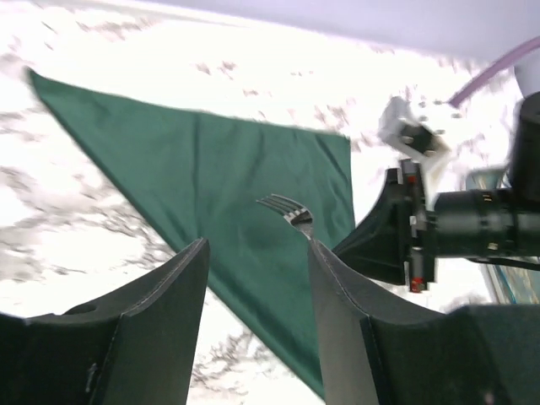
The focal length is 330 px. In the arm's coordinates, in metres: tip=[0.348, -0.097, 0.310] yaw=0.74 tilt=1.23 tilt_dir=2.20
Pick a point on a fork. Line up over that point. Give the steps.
Fork: at (291, 210)
Where the gripper would land: (193, 294)
Error right in the picture ~ 0.070 m
Error up in the picture ~ 0.068 m
Picture right, in the arm's axes = (cos(yaw), sin(yaw)) = (cos(0.74), sin(0.74)) = (0.738, 0.674)
Picture up, in the arm's axes = (-sin(yaw), cos(yaw)) = (-0.674, 0.738)
Move = error right * picture right + error up * picture up = 0.070 * (0.738, 0.674) + 0.068 * (-0.674, 0.738) = (0.006, 0.097) m
Goal = tip + move = (0.348, -0.097) + (0.006, 0.097) = (0.354, 0.000) m
Distance to move = sqrt(0.006**2 + 0.097**2) = 0.097 m
Already lined up (within 0.02 m)? 0.097 >= 0.02, so no
